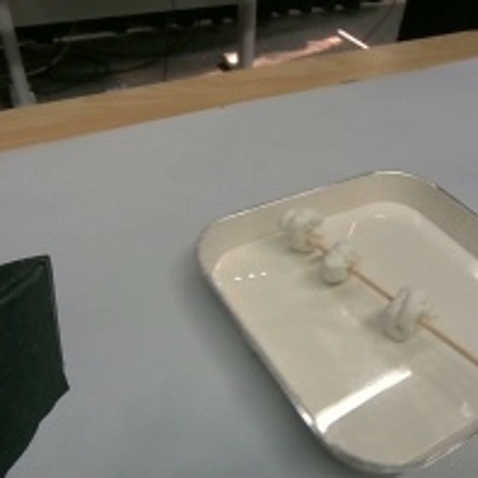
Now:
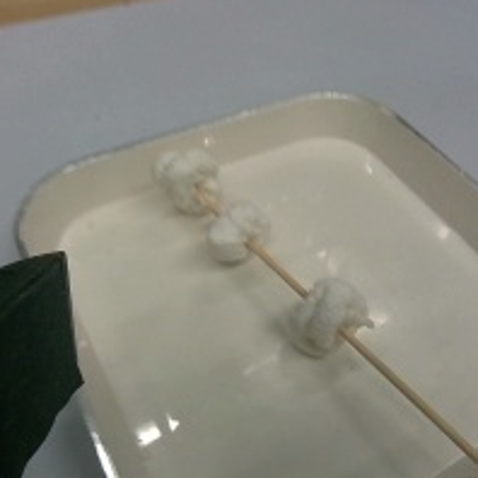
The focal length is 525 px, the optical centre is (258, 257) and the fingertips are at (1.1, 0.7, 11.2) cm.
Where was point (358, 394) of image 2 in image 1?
[433, 363]
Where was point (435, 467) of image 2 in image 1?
out of view
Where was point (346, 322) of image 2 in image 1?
[422, 314]
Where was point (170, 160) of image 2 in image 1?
[293, 214]
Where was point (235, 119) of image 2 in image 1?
[325, 188]
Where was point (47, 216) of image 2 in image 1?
[209, 252]
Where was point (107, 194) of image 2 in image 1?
[242, 239]
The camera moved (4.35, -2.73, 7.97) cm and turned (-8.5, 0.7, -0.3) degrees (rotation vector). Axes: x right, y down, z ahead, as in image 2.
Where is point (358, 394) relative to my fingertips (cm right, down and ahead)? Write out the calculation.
Same point in image 1: (433, 363)
Lens distortion: small
Without the rotation = (433, 363) rotated by (8.5, -0.7, 0.3) degrees = (422, 284)
Shift in y = 284 - 394 = -110 px
Pixels from centre = 284 - 257 = 27 px
Depth = (focal length × move down - pixels from centre × move ahead) / shift = (525 × (-2.73) - 27 × 7.97) / (-110) = (-1433.25 - 215.19) / (-110) = -1648.44 / (-110) = 15.0 cm
Right of the camera = (x - centre x) × depth / focal length = (358 - 258) × 15.0 / 525 = 2.9 cm
Down from the camera = (y - centre y) × depth / focal length = (394 - 257) × 15.0 / 525 = 3.9 cm
From the fingertips = (right, down, depth) - fingertips = (2.9, 3.9, 15.0) - (1.1, 0.7, 11.2) = (1.8, 3.2, 3.8) cm
Between the fingers? no
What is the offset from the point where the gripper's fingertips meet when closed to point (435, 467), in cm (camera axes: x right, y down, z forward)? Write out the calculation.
Same point in image 1: out of view, so can't triangulate
Estimated depth ≈ 14.1 cm
Right of the camera = (x - centre x) × depth / focal length = (435 - 258) × 14.1 / 525 = 4.8 cm
Down from the camera = (y - centre y) × depth / focal length = (467 - 257) × 14.1 / 525 = 5.6 cm
From the fingertips = (right, down, depth) - fingertips = (4.8, 5.6, 14.1) - (1.1, 0.7, 11.2) = (3.7, 4.9, 2.9) cm
Between the fingers? no
